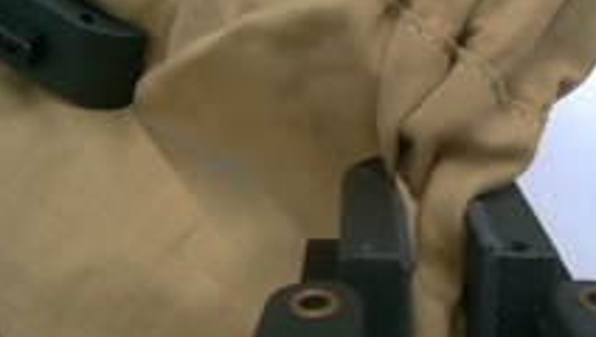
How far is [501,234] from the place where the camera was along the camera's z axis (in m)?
0.078

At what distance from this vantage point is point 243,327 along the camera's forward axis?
0.113 m

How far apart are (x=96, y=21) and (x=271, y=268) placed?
0.060m

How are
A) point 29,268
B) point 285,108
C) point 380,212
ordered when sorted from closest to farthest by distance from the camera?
point 380,212 < point 285,108 < point 29,268

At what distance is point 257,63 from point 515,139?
1.71 inches

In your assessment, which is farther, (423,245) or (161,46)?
(161,46)

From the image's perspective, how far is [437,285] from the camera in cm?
8.8

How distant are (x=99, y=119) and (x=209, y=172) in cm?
3.2

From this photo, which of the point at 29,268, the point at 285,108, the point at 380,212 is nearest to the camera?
the point at 380,212

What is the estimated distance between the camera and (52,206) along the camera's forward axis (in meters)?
0.132

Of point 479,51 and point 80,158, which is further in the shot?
point 80,158

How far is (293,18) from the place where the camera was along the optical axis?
9.5 cm

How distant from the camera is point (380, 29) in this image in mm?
92

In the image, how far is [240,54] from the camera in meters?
0.103

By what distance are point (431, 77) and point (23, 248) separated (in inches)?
3.58

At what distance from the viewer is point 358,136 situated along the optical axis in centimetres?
10.2

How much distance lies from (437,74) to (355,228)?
1.05 inches

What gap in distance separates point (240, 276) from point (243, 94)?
0.110 feet

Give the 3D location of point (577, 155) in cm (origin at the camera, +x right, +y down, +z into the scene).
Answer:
(11.2, -0.5, 23.4)

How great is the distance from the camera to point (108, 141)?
137 millimetres

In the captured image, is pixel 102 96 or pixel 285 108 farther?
pixel 102 96

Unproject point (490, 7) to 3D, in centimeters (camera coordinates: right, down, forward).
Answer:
(2.8, -2.3, 8.6)

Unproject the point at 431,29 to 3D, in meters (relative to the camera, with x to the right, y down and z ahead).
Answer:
(0.020, -0.021, 0.089)
